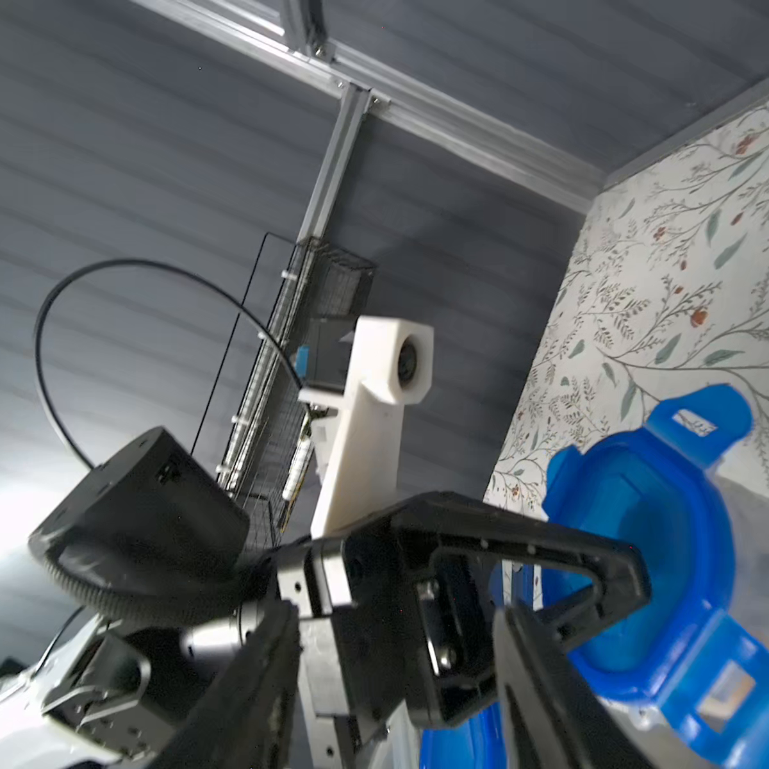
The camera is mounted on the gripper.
How far must the end effector move forward until its tips are level with the blue lid at [634, 489]? The blue lid at [634, 489] is 0.063 meters ahead.
What's the horizontal offset of the blue lid at [634, 489] from the tool tip in this view? Approximately 0.084 meters to the right.
